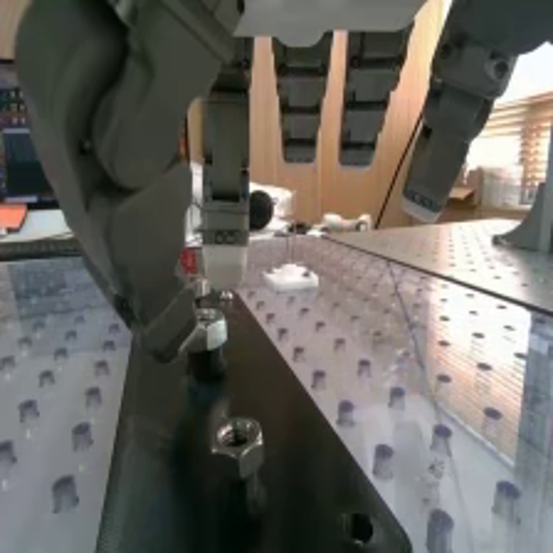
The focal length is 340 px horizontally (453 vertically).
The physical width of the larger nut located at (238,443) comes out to 1.2 cm.
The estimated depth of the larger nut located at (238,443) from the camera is 9.0 cm.
